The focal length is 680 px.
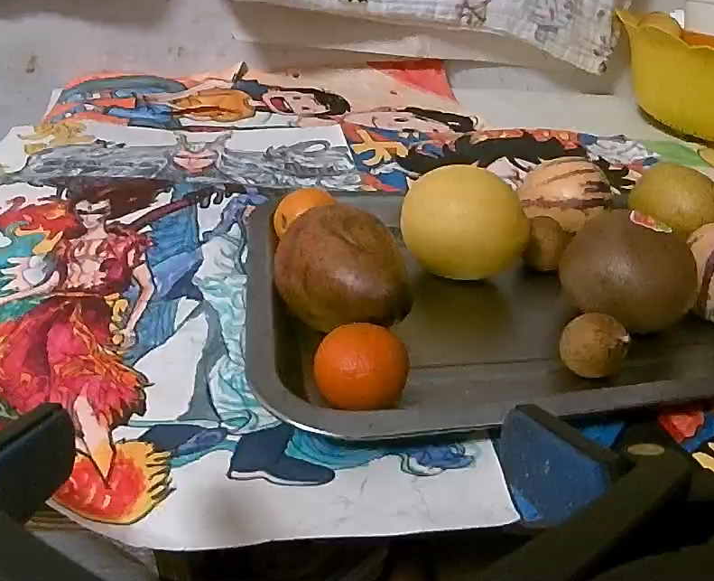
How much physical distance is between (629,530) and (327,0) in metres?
0.572

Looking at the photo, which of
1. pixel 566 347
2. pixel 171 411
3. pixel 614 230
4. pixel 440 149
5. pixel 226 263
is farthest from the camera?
pixel 440 149

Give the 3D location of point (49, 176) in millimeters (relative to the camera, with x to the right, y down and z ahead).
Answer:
(-189, -69, 377)

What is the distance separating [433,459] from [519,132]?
38.5 centimetres

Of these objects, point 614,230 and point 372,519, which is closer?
point 372,519

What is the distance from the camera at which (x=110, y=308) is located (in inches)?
11.57

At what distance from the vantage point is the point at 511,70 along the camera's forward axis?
26.19 inches

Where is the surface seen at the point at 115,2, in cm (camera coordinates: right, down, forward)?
(-22.7, -27.4, 56.6)

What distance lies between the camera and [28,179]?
37.2 cm

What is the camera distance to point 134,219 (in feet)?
1.142

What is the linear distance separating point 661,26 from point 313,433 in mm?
564

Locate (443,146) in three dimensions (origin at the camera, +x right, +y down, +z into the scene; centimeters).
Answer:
(6.8, -11.0, 50.8)

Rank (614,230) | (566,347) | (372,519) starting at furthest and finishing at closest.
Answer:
(614,230)
(566,347)
(372,519)

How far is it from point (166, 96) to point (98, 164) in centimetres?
17.4

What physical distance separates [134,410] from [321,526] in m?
0.088

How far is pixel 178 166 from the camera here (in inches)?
16.98

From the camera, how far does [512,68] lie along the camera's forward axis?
26.19 inches

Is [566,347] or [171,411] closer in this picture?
[171,411]

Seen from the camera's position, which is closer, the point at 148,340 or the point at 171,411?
the point at 171,411

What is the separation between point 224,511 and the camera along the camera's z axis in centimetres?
19.5

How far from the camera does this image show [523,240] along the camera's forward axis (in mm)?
315

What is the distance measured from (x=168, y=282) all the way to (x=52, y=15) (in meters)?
0.409

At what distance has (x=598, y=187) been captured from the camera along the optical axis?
345 mm
